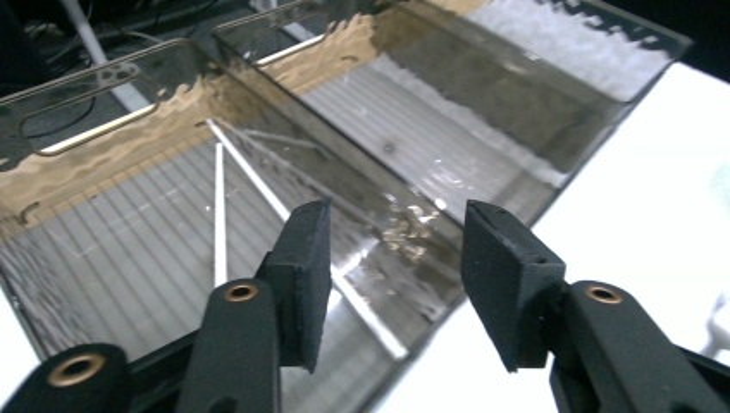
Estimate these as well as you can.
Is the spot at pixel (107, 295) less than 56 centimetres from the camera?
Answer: yes
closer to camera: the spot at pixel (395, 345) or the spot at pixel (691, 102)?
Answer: Comparing how far the spot at pixel (395, 345) and the spot at pixel (691, 102) are from the camera, the nearer is the spot at pixel (395, 345).
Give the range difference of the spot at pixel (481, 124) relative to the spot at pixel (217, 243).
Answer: The spot at pixel (481, 124) is more remote from the camera than the spot at pixel (217, 243) by 9.1 centimetres.
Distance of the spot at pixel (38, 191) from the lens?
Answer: The spot at pixel (38, 191) sits 25.5 centimetres from the camera.
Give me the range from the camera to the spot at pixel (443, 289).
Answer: The distance from the camera to the spot at pixel (443, 289) is 24.0 centimetres.
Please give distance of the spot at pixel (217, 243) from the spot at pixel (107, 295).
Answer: Taking depth into account, the spot at pixel (217, 243) and the spot at pixel (107, 295) are 7.0 centimetres apart.
